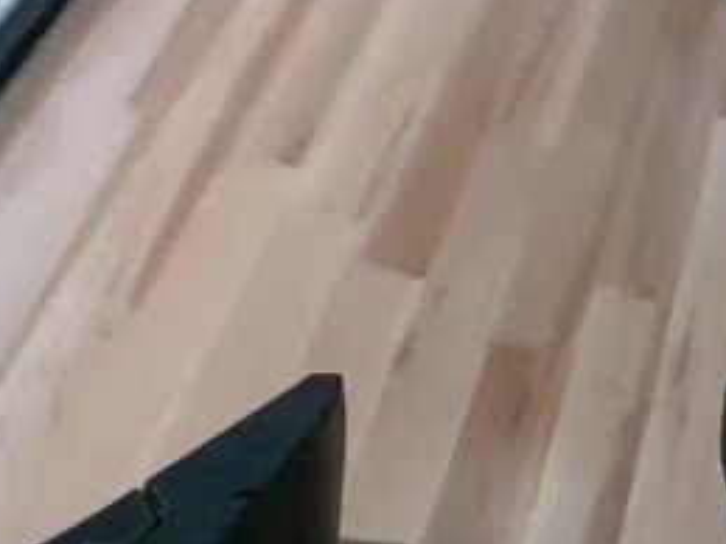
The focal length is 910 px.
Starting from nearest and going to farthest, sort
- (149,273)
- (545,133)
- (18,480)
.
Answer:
(18,480), (149,273), (545,133)

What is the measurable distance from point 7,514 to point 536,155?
1.111 feet

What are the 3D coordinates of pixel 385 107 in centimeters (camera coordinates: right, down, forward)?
(1.5, -9.9, 55.4)

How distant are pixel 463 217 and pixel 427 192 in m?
0.03

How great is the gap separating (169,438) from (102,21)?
11.15 inches

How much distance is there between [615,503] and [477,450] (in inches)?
2.81

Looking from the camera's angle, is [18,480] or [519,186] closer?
[18,480]

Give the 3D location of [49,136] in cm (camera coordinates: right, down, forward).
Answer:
(-17.9, -7.8, 54.3)

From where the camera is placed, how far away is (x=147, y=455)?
44.7 cm

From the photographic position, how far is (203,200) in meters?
0.52

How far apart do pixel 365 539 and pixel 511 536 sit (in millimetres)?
69

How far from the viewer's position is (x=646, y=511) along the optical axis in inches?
16.79

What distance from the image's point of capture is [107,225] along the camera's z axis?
512mm

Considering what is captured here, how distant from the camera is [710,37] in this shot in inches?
22.98

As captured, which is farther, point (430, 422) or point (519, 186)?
point (519, 186)

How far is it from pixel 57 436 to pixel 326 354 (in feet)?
0.44

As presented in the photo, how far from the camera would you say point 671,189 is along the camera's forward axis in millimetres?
521

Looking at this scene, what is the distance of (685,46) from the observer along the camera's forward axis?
57.9 cm

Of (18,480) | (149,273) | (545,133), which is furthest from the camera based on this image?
(545,133)

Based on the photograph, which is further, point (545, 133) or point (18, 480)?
point (545, 133)

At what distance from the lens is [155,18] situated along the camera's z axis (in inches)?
23.22

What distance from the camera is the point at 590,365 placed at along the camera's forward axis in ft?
1.53

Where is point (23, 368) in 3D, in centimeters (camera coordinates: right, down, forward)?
(-16.8, 4.8, 47.0)
